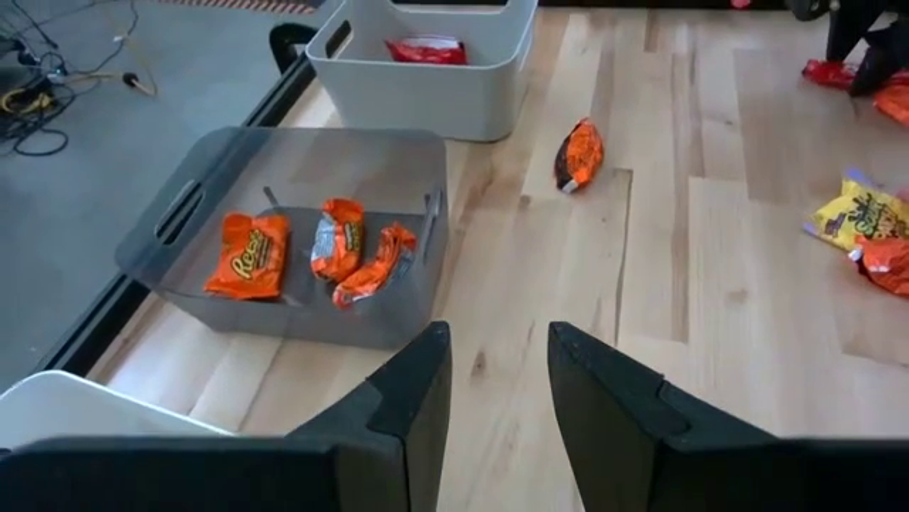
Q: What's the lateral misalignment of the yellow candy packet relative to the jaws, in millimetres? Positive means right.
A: +276
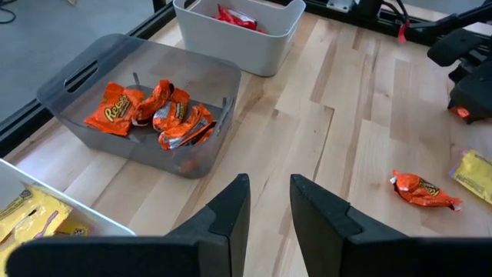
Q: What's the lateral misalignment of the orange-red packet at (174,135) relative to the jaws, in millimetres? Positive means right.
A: -101
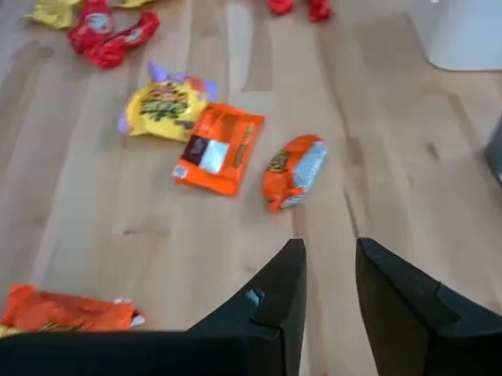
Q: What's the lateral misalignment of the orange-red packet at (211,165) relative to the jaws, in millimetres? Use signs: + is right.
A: -81
